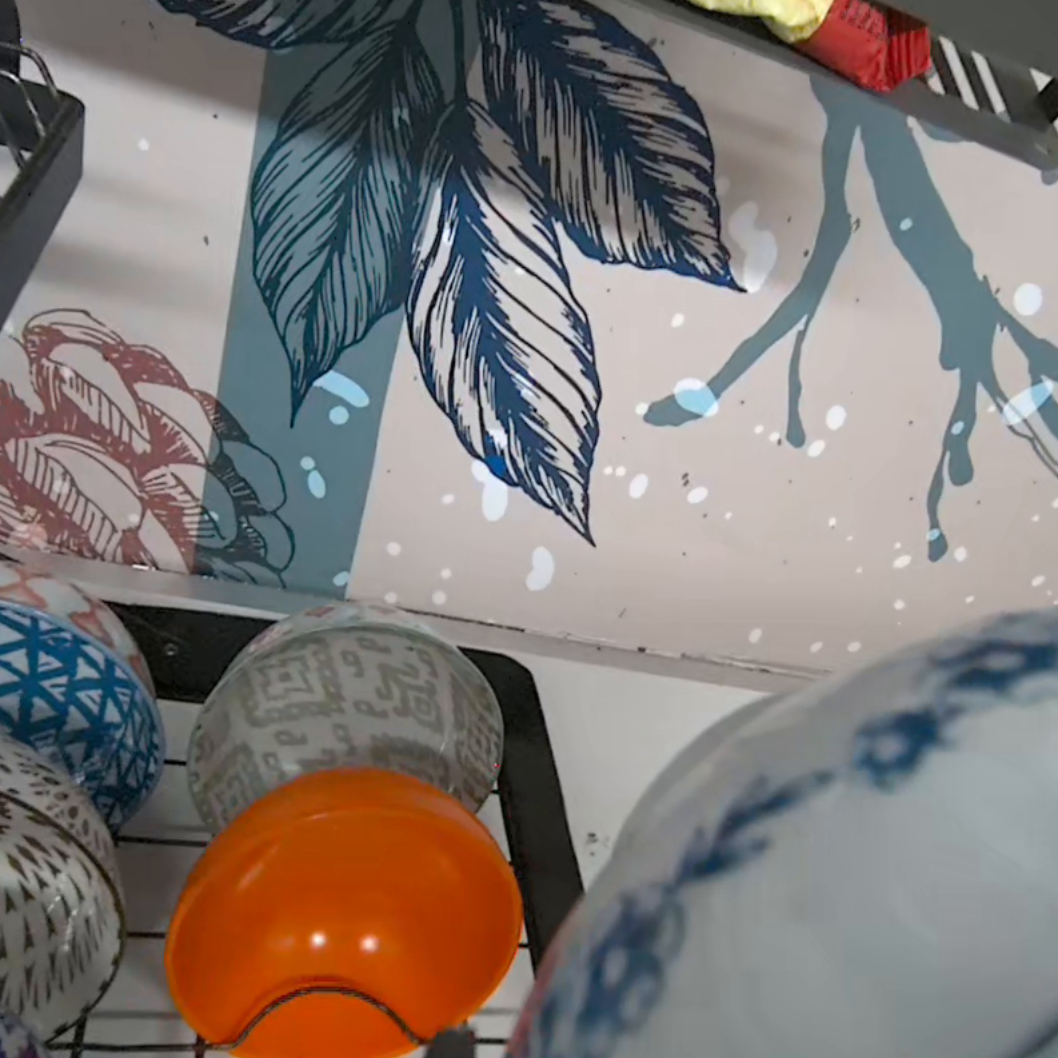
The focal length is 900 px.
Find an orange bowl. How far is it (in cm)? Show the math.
Position in the image: (355, 886)
Endpoints: (182, 1011), (491, 837)
Size in the image = √((491 - 182)² + (1011 - 837)²) = 355 px
True size ≈ 11.3 cm
Distance from the camera = focal length · true size / size in the image = 900 · 11.3 / 355 = 28.6 cm
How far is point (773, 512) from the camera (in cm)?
55.8
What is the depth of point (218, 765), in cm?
33.6
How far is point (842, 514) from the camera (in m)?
0.57
